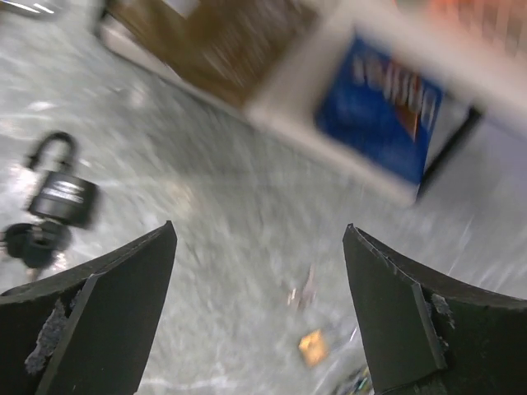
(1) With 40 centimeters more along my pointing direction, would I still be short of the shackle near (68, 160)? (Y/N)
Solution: N
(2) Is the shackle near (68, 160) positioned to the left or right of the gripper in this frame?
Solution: left
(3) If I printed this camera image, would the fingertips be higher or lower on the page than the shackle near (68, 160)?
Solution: lower
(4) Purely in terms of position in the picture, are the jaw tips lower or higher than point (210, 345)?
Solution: higher
